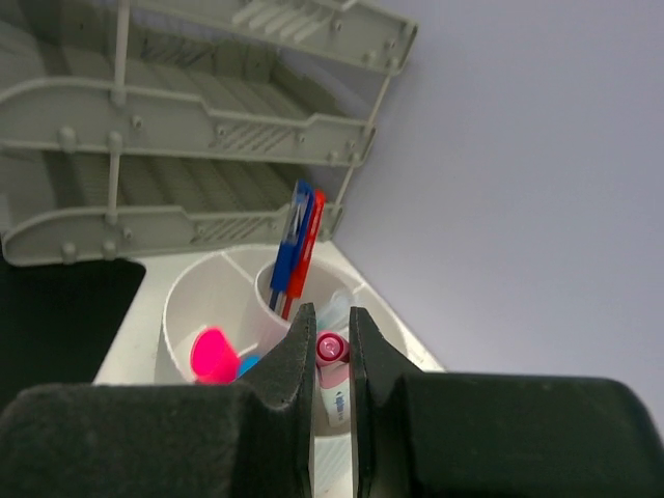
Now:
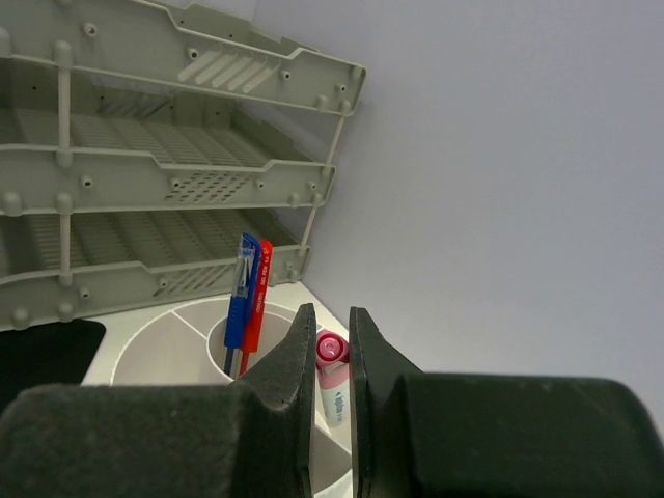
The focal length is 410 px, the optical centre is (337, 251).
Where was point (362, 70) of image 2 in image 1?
[414, 27]
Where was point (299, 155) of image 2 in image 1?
[340, 113]
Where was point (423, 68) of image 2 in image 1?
[479, 29]
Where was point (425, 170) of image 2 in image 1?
[471, 136]
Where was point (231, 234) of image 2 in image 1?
[265, 190]
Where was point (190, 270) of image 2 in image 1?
[227, 219]
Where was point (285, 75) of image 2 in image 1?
[337, 27]
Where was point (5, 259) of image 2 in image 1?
[51, 194]
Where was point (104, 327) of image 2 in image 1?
[144, 268]
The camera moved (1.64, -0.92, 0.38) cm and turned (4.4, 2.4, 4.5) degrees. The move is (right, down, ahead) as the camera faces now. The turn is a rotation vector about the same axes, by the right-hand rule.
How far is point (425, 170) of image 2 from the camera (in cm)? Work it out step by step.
Same point in image 1: (471, 136)
Lens distortion: small
Without the rotation = (471, 136) rotated by (-4.4, -2.4, -4.5) degrees = (442, 161)
Parallax in x = 442 - 425 = 17 px
Pixels from centre = 442 - 337 = 105 px
Depth = (focal length * move right - pixels from centre * move ahead) / parallax = (410 * 1.64 - 105 * 0.38) / 17 = (672.4 - 39.9) / 17 = 632.5 / 17 = 37.2 cm
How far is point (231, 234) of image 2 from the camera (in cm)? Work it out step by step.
Same point in image 1: (265, 190)
Lens distortion: small
Without the rotation = (265, 190) rotated by (-4.4, -2.4, -4.5) degrees = (244, 228)
Parallax in x = 244 - 231 = 13 px
Pixels from centre = 244 - 337 = -93 px
Depth = (focal length * move right - pixels from centre * move ahead) / parallax = (410 * 1.64 - (-93) * 0.38) / 13 = (672.4 - (-35.34)) / 13 = 707.74 / 13 = 54.4 cm
